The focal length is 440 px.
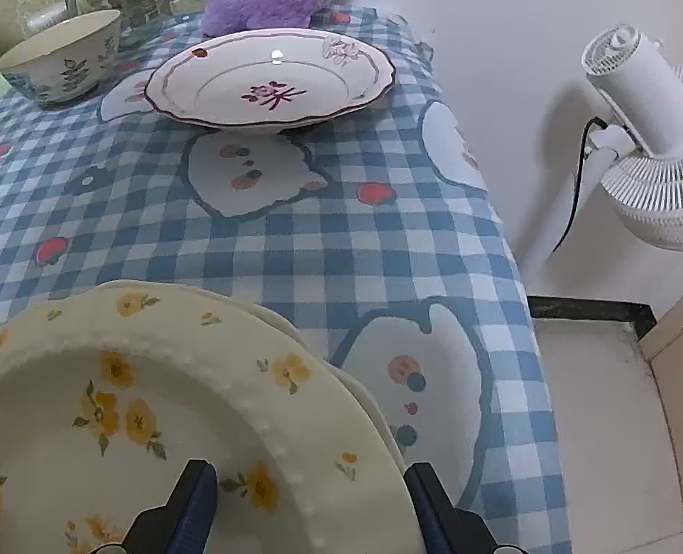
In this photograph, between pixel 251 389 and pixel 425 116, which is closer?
pixel 251 389

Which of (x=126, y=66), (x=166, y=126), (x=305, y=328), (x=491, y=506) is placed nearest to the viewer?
(x=491, y=506)

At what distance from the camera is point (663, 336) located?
0.968 metres

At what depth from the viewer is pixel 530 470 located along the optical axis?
0.155m

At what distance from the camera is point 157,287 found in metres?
0.137

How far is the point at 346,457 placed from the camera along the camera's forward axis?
9.7 cm

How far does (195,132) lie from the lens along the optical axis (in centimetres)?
28.6

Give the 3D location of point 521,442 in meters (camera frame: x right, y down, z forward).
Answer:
(0.077, 0.066, 0.162)

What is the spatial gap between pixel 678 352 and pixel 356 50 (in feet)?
3.688

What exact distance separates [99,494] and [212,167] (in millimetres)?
201

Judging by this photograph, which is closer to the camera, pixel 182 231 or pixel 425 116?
pixel 182 231

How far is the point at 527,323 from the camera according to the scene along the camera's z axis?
202 millimetres

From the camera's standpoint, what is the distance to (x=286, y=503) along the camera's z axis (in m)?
0.092

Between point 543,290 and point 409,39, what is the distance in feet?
2.501

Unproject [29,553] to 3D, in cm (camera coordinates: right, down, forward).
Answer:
(-10.6, 8.9, 9.7)

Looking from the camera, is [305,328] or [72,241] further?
[72,241]

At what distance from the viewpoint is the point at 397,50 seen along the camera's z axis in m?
0.391

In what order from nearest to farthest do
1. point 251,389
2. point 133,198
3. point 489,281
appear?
point 251,389
point 489,281
point 133,198

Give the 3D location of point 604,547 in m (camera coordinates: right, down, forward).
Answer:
(0.630, 0.577, 0.729)

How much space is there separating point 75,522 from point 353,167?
0.234 m

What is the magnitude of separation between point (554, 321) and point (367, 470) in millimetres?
1150

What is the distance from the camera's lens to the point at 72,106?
328 millimetres

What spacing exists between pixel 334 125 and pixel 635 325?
1.212 metres
